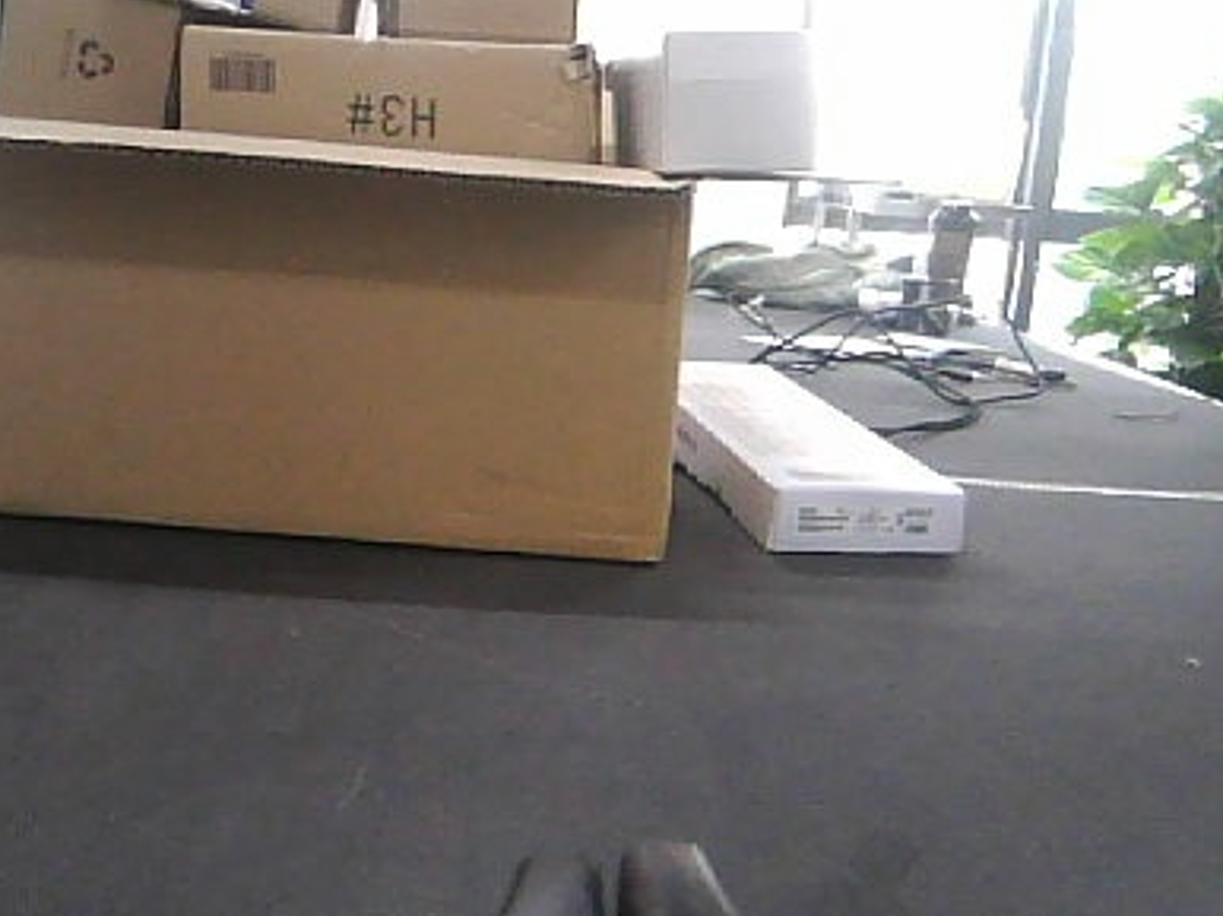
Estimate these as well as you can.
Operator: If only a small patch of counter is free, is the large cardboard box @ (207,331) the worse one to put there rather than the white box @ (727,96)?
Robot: yes
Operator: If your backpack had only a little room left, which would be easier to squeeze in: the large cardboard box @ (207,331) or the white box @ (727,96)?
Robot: the white box
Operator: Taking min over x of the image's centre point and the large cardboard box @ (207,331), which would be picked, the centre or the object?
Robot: the object
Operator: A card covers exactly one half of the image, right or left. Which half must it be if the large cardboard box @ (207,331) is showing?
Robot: right
